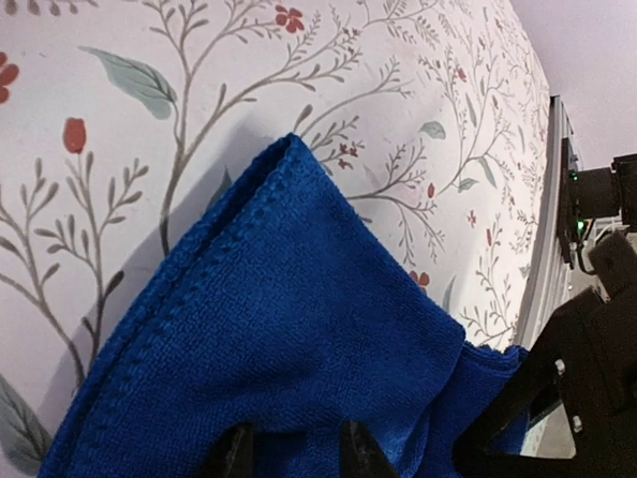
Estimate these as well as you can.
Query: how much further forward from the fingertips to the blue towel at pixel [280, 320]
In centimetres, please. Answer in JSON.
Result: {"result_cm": 1.7}
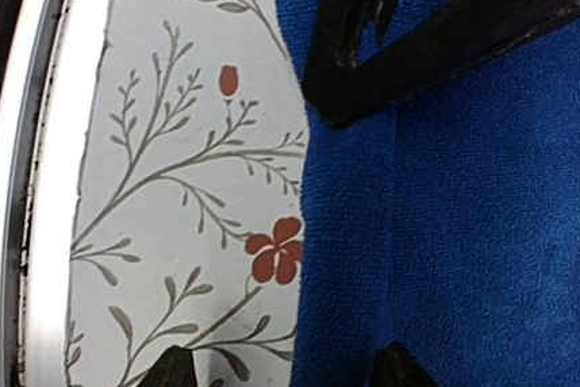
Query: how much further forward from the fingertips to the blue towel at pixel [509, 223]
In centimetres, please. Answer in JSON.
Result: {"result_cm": 4.3}
